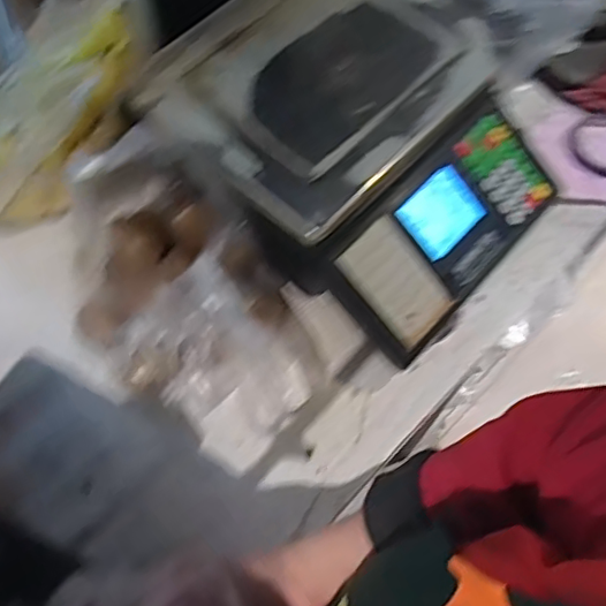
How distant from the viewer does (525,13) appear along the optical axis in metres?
0.842

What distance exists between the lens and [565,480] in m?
0.346

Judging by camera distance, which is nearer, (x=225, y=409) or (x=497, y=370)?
(x=225, y=409)

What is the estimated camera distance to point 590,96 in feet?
2.826

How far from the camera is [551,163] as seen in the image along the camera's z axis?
835 mm

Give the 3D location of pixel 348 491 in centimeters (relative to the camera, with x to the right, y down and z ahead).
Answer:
(4.7, 19.5, 66.8)

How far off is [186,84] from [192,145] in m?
0.076

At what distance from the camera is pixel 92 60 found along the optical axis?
65.0cm

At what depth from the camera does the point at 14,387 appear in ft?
2.291

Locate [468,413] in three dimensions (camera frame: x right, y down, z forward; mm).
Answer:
(366, 244, 1435)

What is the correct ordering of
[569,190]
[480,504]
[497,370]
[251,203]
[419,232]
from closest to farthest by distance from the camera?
[480,504], [251,203], [419,232], [569,190], [497,370]

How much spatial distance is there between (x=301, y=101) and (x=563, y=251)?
1.269 feet

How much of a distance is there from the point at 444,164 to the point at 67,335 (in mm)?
467

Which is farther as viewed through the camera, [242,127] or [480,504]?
[242,127]

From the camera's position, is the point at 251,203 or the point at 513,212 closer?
the point at 251,203

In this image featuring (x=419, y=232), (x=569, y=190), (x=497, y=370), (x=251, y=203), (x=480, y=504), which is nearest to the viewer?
(x=480, y=504)

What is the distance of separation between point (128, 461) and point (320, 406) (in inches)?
8.45

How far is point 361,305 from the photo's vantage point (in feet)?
2.214

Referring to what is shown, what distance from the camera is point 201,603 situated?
416mm

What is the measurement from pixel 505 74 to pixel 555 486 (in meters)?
0.693

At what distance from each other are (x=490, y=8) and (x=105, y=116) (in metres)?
0.510

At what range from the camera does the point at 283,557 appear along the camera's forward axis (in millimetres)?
492

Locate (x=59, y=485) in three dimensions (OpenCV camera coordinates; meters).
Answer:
(-0.250, 0.187, 0.657)
